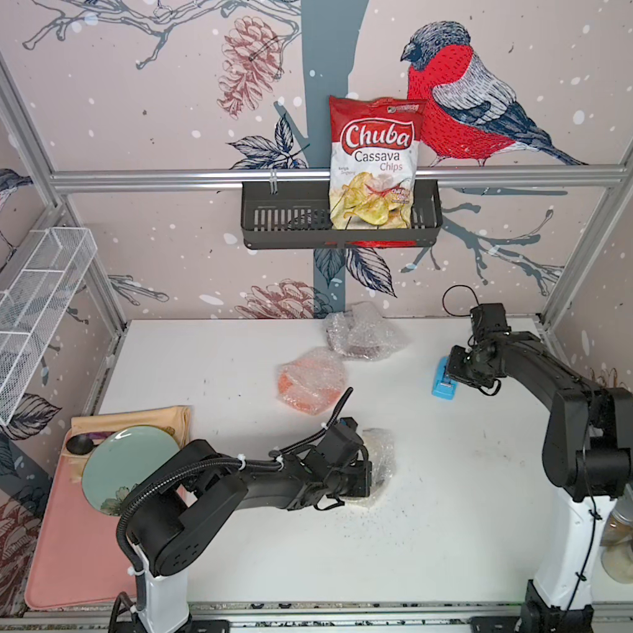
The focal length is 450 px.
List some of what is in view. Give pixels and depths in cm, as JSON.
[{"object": "Chuba cassava chips bag", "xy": [373, 182], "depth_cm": 87.3}, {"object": "pink plastic tray", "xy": [64, 576], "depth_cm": 81.5}]
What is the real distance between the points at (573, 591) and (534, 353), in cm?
34.1
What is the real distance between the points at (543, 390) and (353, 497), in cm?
37.7
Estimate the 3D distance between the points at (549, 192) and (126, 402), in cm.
107.6
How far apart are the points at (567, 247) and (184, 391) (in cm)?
99.0
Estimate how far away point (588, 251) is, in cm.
107.7
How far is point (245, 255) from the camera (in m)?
1.128
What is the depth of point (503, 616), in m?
0.768
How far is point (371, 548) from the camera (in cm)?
85.2
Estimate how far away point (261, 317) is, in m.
1.267
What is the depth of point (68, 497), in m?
0.913
